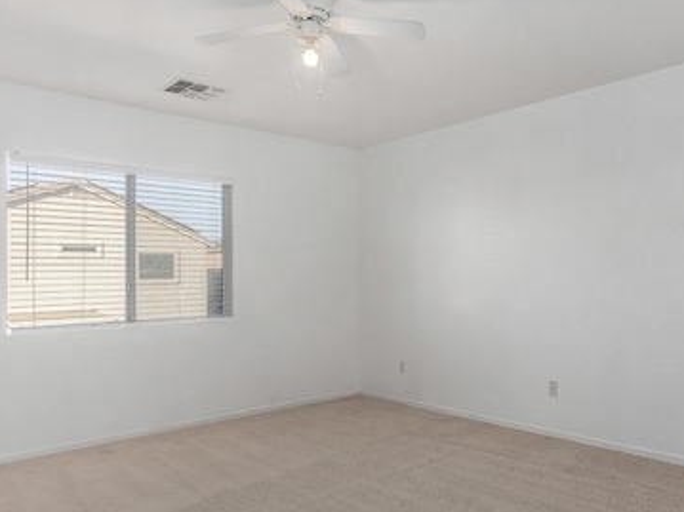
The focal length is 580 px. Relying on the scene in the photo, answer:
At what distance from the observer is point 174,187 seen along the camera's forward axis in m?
5.25

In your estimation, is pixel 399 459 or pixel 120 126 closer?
pixel 399 459

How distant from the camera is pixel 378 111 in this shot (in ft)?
15.9

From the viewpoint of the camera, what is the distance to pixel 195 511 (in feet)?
10.8

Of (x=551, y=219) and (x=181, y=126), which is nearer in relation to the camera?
(x=551, y=219)

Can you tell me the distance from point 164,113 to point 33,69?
3.58 ft

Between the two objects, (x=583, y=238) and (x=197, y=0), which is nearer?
(x=197, y=0)

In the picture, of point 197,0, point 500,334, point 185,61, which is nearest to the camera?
point 197,0

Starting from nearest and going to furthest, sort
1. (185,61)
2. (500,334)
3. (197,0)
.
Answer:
(197,0) → (185,61) → (500,334)

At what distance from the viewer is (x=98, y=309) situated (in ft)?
16.0

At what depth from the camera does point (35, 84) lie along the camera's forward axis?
4503 mm

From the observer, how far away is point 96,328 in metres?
4.82

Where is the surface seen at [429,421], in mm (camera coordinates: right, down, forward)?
(768, 1425, 4923)

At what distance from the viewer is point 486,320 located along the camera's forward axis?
16.0 ft

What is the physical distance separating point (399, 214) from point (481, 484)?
119 inches

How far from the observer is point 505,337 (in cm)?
470

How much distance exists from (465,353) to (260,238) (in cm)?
217

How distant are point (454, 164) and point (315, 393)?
263 cm

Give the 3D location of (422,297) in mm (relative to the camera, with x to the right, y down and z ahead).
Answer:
(785, 402, 5512)

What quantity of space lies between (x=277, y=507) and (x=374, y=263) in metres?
3.17

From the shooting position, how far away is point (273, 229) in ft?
18.7

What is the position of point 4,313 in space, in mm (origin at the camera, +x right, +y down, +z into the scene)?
(-2263, 396, 4436)

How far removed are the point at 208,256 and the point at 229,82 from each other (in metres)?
1.73
